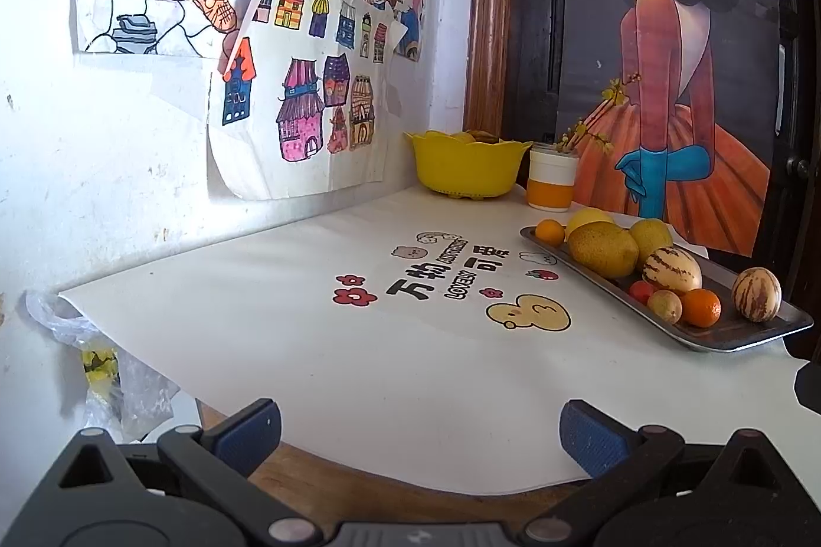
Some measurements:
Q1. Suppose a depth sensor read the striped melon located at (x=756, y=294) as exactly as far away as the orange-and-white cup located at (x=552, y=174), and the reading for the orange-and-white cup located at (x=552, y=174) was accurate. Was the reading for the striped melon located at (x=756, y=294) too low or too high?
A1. Too high

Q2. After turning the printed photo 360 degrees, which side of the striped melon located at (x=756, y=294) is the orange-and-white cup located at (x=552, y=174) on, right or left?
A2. Left

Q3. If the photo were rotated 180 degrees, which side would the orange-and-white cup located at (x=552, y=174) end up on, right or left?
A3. Left

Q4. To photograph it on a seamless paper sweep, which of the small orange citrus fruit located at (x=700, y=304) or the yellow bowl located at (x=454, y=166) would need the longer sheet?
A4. The yellow bowl

